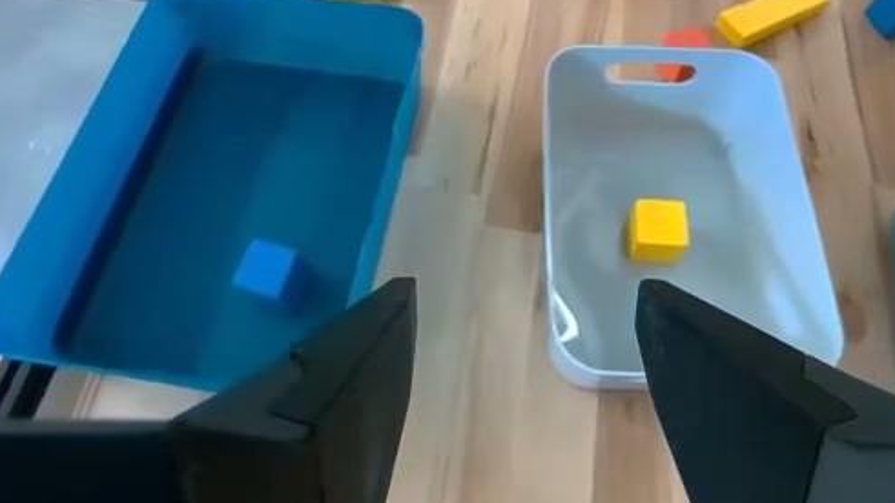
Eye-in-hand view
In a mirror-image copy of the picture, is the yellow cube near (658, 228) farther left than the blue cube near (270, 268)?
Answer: yes
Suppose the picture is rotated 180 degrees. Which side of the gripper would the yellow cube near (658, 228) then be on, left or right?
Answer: left
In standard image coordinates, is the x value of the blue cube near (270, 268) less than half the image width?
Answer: yes
